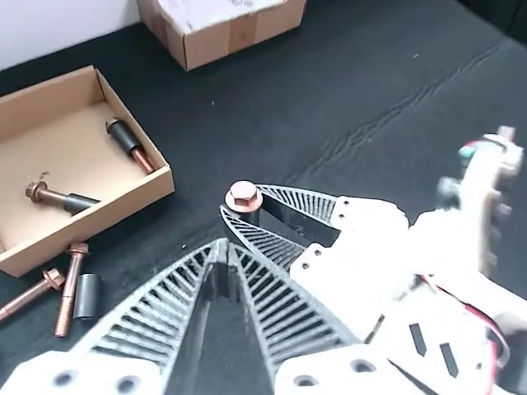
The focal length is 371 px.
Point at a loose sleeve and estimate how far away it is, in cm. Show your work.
Position in the image: (87, 295)
Edge pixels: (85, 321), (91, 273)
Apparent size = √((91 − 85)² + (321 − 273)²) = 48 px
Actual size ≈ 3.9 cm
Depth = focal length × actual size / apparent size = 371 × 3.9 / 48 = 30.1 cm
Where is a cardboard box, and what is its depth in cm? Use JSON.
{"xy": [157, 185], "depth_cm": 35.4}
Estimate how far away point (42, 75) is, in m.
0.449
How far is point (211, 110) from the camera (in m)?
0.441
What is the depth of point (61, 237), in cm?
32.2
